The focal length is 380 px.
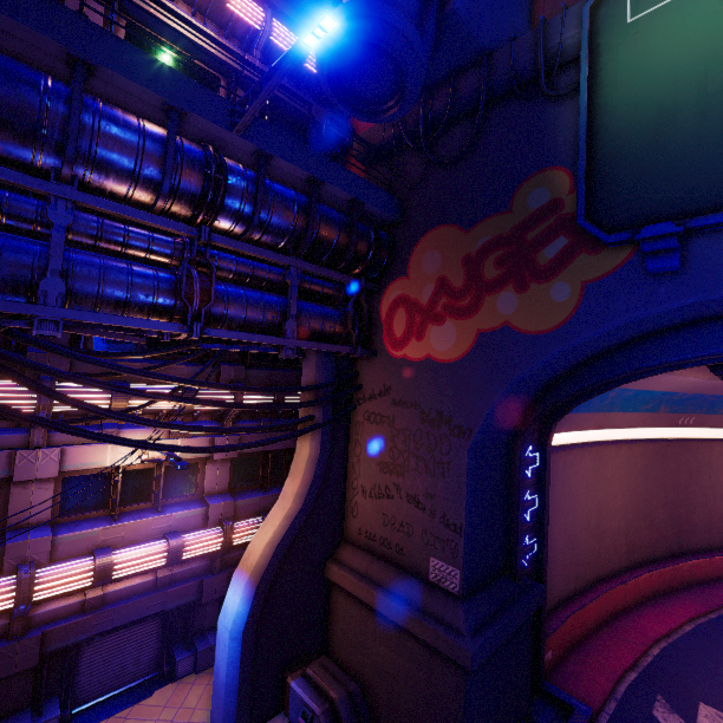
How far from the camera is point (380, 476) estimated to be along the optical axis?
39.3ft

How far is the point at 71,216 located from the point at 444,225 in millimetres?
8803

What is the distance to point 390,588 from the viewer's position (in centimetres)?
1090

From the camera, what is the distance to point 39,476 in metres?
9.71

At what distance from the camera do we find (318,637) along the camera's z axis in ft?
40.3

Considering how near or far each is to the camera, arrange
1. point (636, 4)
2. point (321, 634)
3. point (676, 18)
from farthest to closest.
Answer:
1. point (321, 634)
2. point (636, 4)
3. point (676, 18)

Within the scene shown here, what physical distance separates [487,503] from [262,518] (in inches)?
316

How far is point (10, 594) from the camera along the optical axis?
9054mm

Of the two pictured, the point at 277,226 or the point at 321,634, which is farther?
the point at 321,634

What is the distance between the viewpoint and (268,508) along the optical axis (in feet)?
47.6

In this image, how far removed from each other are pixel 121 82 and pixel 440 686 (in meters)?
14.9

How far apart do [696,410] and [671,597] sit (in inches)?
382

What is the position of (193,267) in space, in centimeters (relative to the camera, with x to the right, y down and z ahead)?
(-395, -222, 886)

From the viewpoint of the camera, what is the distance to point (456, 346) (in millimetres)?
10352

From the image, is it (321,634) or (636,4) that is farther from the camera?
(321,634)

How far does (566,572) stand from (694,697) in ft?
15.7

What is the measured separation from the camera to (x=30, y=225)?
7279mm

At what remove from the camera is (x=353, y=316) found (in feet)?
39.4

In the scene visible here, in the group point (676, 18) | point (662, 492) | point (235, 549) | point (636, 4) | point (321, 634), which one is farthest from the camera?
point (662, 492)

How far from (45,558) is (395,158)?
15253 mm

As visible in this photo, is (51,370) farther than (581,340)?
No

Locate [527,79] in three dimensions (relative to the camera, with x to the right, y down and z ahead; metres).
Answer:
(4.16, -7.07, 9.34)

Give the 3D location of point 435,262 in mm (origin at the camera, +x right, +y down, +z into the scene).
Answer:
(2177, -2909, 11054)
